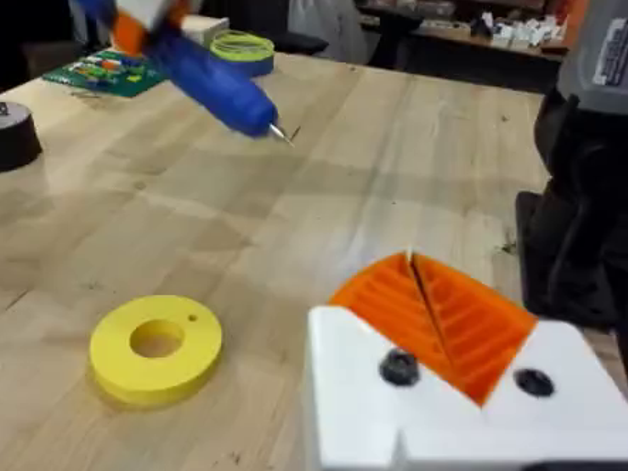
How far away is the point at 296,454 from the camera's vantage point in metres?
0.307

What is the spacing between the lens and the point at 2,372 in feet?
1.092

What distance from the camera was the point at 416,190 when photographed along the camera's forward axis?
589mm

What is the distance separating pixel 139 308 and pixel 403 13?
169.1 centimetres

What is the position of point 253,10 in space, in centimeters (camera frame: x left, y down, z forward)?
(17.3, -63.3, 145.7)

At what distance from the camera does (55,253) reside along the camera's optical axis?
44.0 centimetres

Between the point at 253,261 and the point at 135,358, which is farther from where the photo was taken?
the point at 253,261

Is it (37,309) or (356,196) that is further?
(356,196)

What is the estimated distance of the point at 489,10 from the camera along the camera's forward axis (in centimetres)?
188.2

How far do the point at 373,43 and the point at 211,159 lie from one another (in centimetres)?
145.4

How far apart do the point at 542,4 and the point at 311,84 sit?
139.2cm

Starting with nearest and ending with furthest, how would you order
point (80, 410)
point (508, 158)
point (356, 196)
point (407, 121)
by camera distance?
point (80, 410)
point (356, 196)
point (508, 158)
point (407, 121)

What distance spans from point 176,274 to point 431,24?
1.703m

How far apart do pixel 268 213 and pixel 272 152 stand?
0.139 meters

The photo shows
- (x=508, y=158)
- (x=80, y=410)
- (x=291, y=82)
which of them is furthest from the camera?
(x=291, y=82)

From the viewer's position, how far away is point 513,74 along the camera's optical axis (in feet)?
5.948

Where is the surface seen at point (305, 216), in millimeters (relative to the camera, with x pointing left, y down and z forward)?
(9, -19, 525)

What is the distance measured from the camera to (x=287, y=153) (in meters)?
0.637

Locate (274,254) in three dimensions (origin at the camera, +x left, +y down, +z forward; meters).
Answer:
(0.036, 0.017, 0.468)

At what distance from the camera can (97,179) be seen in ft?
1.802

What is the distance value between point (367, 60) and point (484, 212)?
1454mm

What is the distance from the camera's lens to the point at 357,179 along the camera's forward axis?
60.0cm

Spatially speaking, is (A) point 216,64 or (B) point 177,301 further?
(A) point 216,64
